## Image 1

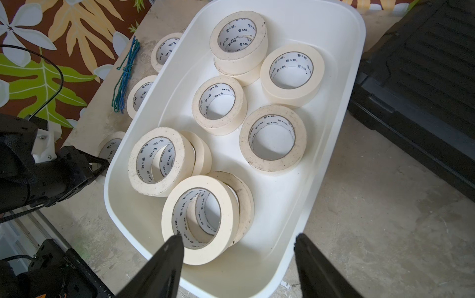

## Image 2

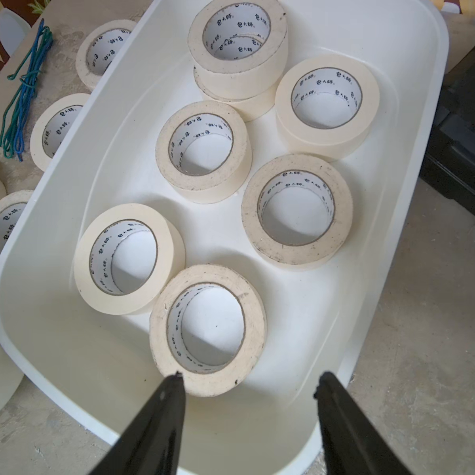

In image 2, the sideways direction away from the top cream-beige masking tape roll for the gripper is left.
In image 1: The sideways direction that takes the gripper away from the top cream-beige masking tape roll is right.
